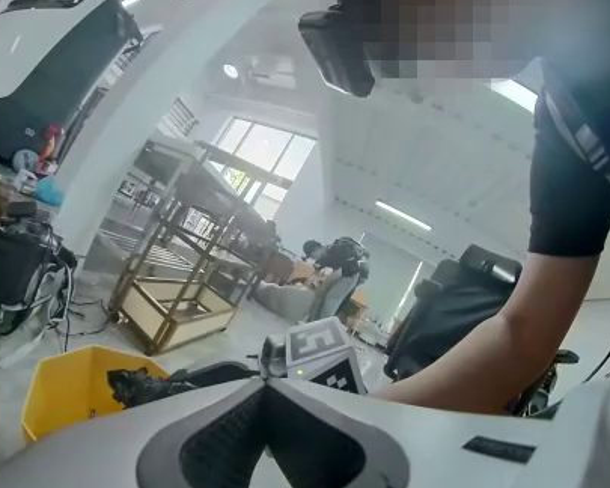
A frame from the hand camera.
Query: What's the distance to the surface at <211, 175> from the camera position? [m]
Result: ~0.919 meters
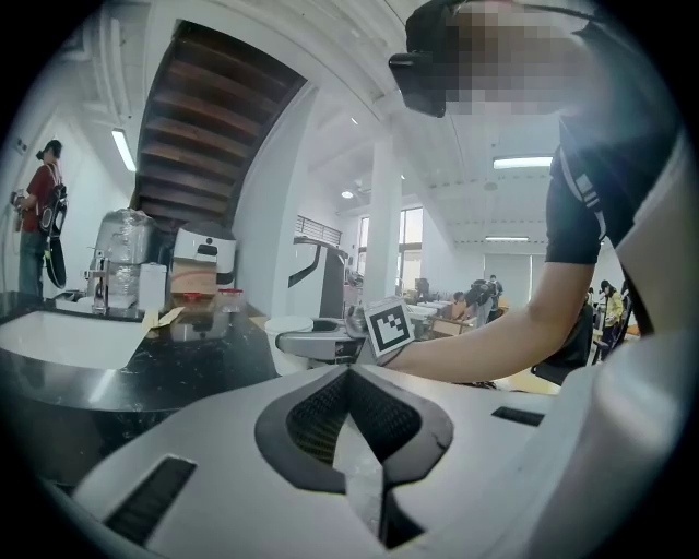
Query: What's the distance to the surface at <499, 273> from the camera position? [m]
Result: ~4.611 meters
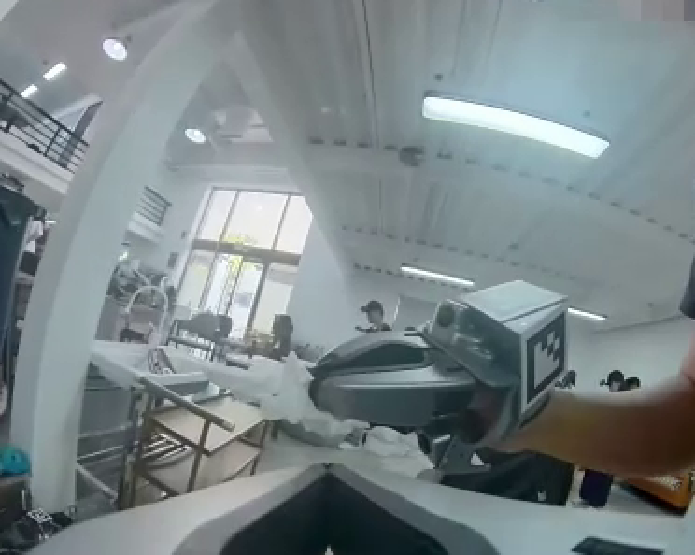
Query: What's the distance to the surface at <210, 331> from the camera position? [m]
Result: ~2.914 meters
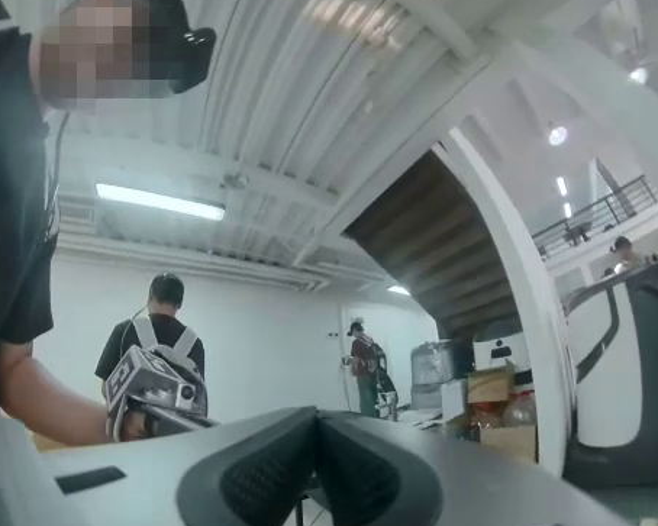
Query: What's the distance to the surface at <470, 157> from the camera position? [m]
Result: ~1.344 meters
